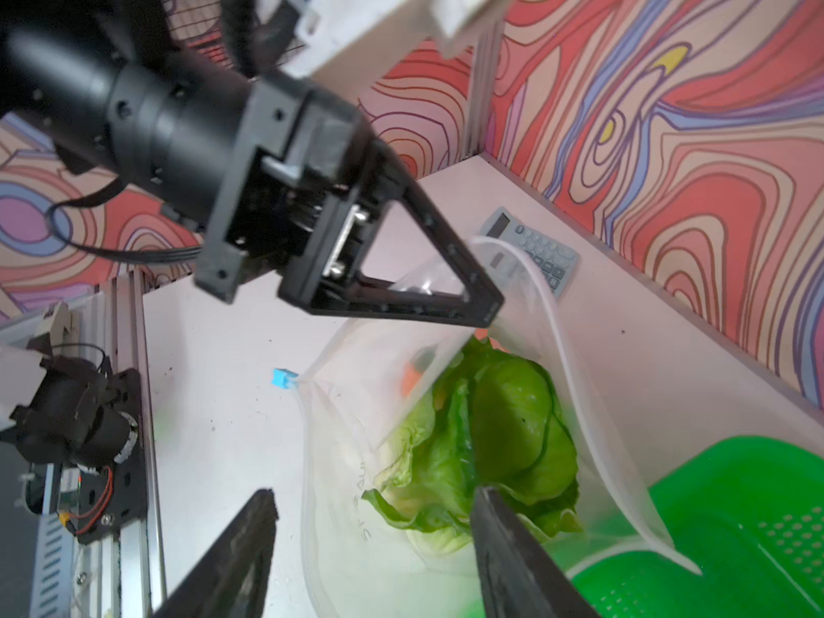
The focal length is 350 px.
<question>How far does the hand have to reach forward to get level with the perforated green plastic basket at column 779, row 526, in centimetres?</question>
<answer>Looking down the gripper's axis, the fingertips are behind the perforated green plastic basket at column 779, row 526 by 12.8 centimetres.</answer>
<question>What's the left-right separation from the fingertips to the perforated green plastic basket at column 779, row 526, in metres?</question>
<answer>The side offset from the fingertips to the perforated green plastic basket at column 779, row 526 works out to 0.367 metres to the right.</answer>
